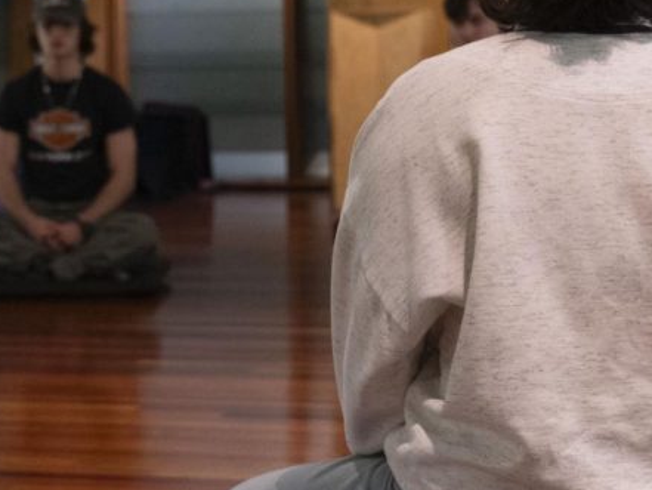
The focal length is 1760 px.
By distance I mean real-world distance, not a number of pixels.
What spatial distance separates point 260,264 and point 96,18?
4.89 meters

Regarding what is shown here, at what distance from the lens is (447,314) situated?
1.88 meters

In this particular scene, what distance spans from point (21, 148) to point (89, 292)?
569 millimetres

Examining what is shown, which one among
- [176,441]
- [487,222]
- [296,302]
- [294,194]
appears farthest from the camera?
[294,194]

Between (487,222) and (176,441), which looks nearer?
(487,222)

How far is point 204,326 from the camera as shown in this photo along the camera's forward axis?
510 cm

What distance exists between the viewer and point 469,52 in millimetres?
1872

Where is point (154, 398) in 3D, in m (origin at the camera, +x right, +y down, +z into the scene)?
(-0.39, 0.35, 3.97)

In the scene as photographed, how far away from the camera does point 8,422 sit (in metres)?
3.71

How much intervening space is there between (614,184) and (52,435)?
2.02 metres

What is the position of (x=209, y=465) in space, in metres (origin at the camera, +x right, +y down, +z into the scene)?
(-0.22, 0.41, 3.28)

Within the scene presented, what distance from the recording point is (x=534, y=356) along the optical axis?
1801 millimetres

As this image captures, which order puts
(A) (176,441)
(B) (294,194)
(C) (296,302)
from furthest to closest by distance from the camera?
(B) (294,194), (C) (296,302), (A) (176,441)

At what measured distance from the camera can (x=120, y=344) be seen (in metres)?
4.79

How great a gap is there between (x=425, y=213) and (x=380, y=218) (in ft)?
0.19

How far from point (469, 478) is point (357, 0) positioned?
7.34 metres

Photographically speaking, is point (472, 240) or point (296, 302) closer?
point (472, 240)

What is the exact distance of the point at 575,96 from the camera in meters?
1.82

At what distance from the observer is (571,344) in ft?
5.94

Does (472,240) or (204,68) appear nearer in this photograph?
(472,240)

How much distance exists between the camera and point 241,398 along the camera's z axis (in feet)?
12.9

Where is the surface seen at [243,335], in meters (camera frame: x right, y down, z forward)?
(-0.23, 0.25, 4.91)

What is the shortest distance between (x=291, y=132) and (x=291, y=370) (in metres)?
6.86
